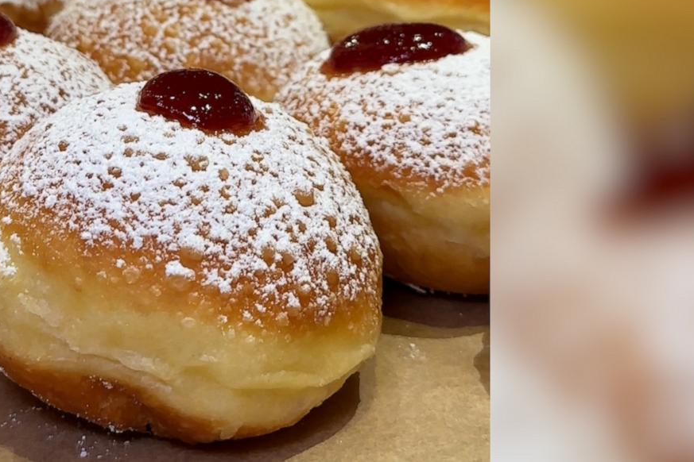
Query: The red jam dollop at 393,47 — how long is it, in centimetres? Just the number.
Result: 3.5
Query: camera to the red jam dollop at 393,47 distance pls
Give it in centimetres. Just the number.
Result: 38.8
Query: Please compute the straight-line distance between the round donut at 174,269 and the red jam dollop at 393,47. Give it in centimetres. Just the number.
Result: 10.8
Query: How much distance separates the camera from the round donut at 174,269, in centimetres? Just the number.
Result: 30.6
